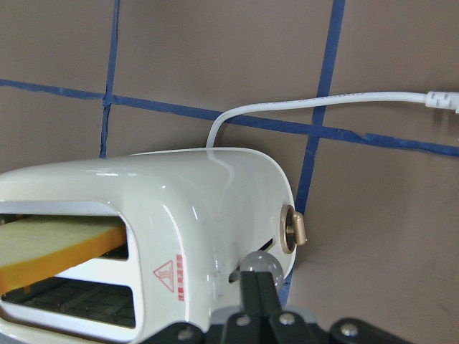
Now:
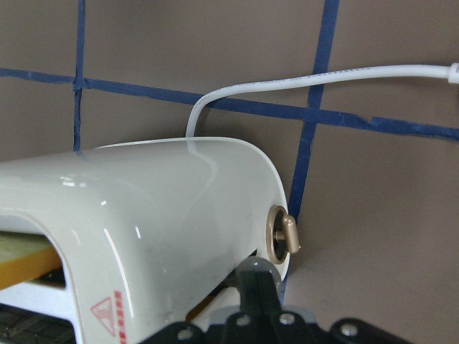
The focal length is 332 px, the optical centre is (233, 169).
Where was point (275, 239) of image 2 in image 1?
[286, 232]
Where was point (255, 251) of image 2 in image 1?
[271, 240]
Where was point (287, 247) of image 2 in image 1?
[296, 239]
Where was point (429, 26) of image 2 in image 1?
[410, 61]
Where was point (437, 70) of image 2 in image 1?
[417, 96]
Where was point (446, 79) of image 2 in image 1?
[424, 103]
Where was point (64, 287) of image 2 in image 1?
[126, 259]
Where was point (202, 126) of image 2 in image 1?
[220, 138]
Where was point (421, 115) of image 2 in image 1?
[405, 132]
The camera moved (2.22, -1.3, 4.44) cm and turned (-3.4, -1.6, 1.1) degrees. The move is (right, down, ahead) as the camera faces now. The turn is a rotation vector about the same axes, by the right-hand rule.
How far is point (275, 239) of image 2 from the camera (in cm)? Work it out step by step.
In image 1: (286, 232)
Lens distortion: small
Without the rotation = (286, 232) rotated by (3.4, 1.6, -1.1) degrees = (296, 211)
Disparity in y = 211 − 239 = -28 px
Pixels from centre = 211 − 169 = 42 px
Depth = (focal length × move down − pixels from centre × move ahead) / disparity = (332 × (-1.3) − 42 × 4.44) / (-28) = (-431.6 − 186.48) / (-28) = -618.08 / (-28) = 22.1 cm
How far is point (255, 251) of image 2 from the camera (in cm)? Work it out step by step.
In image 1: (271, 240)
Lens distortion: small
Without the rotation = (271, 240) rotated by (3.4, 1.6, -1.1) degrees = (281, 219)
Disparity in y = 219 − 251 = -32 px
Pixels from centre = 219 − 169 = 50 px
Depth = (focal length × move down − pixels from centre × move ahead) / disparity = (332 × (-1.3) − 50 × 4.44) / (-32) = (-431.6 − 222) / (-32) = -653.6 / (-32) = 20.4 cm
